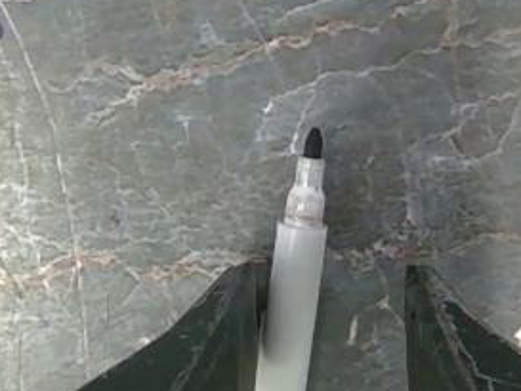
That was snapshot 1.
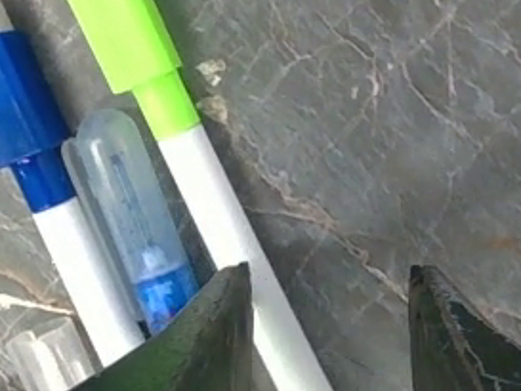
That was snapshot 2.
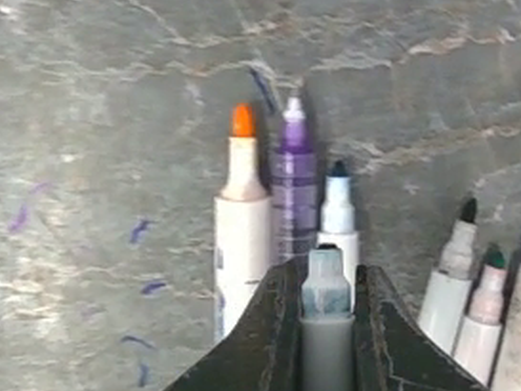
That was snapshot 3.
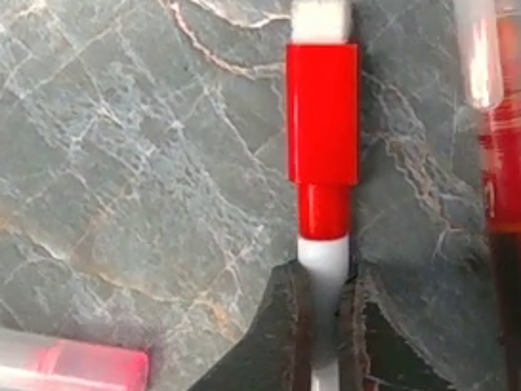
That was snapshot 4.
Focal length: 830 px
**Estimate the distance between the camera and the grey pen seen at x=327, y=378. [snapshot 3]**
about 4.5 in

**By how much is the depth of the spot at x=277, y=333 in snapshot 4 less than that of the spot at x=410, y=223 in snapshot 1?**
1.7 in

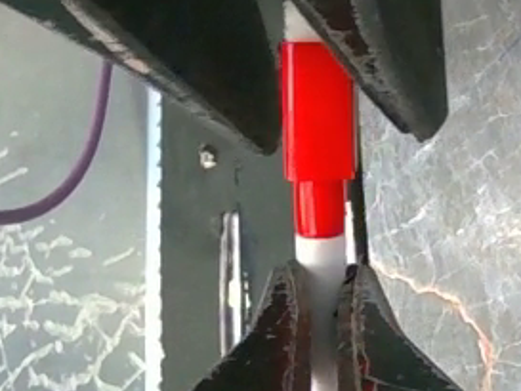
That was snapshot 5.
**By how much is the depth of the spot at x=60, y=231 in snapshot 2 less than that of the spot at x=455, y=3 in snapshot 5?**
6.1 in

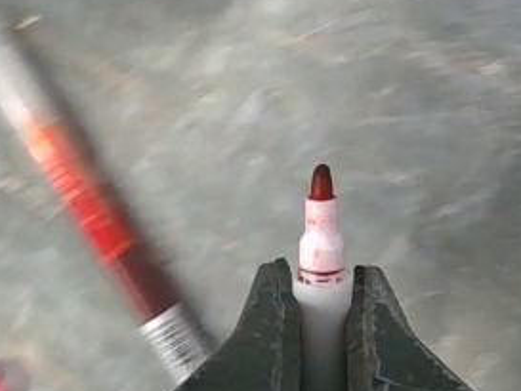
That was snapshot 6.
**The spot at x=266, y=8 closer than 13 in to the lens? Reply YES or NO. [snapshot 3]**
YES

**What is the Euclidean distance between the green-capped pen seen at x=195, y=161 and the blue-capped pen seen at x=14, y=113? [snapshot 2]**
about 1.3 in

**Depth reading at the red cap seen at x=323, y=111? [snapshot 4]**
about 5.3 in

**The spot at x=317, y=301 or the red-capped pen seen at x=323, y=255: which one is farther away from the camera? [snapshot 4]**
the red-capped pen seen at x=323, y=255

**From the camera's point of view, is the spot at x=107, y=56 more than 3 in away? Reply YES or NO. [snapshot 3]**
YES

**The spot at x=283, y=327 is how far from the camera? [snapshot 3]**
about 4.4 in

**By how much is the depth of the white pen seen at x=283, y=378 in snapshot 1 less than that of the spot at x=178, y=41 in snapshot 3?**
1.3 in

